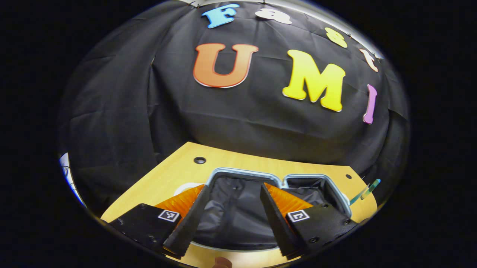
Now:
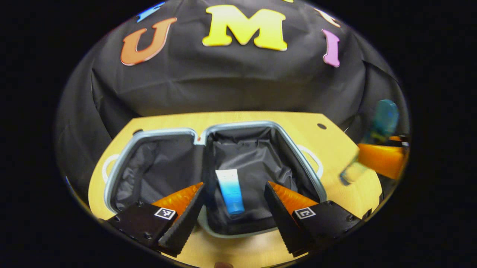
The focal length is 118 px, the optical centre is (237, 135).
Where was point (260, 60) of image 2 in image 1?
[320, 120]
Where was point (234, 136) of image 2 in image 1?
[297, 183]
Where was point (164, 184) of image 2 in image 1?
[256, 220]
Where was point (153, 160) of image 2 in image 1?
[238, 196]
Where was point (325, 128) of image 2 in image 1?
[350, 178]
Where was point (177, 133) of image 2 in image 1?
[258, 175]
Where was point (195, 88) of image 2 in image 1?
[265, 134]
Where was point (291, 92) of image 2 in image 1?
[333, 148]
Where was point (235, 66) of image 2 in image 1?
[302, 123]
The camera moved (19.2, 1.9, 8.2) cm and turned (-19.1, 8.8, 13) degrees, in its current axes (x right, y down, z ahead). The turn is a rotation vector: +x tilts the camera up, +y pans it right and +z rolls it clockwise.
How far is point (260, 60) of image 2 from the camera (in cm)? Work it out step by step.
Same point in image 1: (320, 120)
Lens distortion: too large to triangulate
Depth by eye ≈ 36.4 cm
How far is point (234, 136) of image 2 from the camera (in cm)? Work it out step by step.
Same point in image 1: (297, 183)
Lens distortion: too large to triangulate
Depth by eye ≈ 34.0 cm
